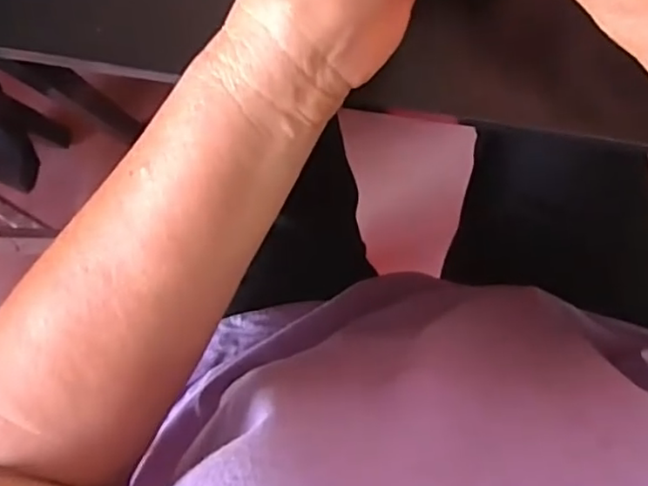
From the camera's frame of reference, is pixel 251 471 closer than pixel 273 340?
Yes

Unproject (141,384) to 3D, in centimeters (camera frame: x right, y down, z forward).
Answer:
(-7.5, 5.7, 27.5)

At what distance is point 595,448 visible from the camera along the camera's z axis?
0.236m

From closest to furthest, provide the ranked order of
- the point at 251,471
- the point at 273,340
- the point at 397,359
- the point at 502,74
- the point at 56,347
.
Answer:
the point at 251,471
the point at 56,347
the point at 397,359
the point at 273,340
the point at 502,74

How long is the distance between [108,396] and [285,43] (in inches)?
6.28

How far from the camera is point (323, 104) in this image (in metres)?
0.237

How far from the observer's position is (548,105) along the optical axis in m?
0.489

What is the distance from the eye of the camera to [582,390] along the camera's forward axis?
0.283 m

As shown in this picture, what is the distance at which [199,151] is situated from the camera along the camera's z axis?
0.232m

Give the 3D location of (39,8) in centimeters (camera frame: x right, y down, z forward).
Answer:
(-21.0, -17.7, 46.6)

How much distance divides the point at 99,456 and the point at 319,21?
20.5 centimetres

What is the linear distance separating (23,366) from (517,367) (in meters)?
0.218

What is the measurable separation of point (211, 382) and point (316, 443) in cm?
18.1

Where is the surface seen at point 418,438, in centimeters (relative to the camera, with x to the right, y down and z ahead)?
(3.7, 7.3, 24.4)

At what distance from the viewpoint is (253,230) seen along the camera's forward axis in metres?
0.269

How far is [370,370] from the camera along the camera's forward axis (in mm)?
303

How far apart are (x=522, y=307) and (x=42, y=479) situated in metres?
0.272

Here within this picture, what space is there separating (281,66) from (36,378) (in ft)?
0.507

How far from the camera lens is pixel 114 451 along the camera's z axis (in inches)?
11.46

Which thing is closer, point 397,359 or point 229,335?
point 397,359

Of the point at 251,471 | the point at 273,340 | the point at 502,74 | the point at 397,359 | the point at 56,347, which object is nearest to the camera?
the point at 251,471

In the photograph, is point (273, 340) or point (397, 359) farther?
point (273, 340)

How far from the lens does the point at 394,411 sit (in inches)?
10.31
